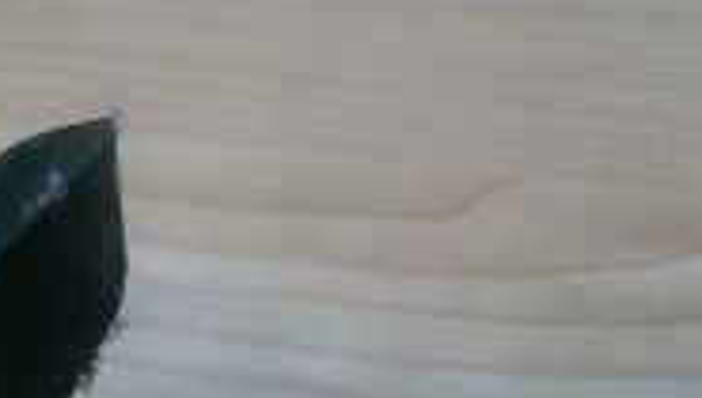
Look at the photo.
* **Euclidean distance the spot at pixel x=426, y=327 to the spot at pixel x=487, y=39 (millimeters):** 89
* **the spot at pixel x=487, y=39 z distance from camera (millimeters):** 208
* **lens-to-spot at pixel x=624, y=373 distance (millimeters):** 142
* **the spot at pixel x=278, y=289 range from camera (millimeters):** 159
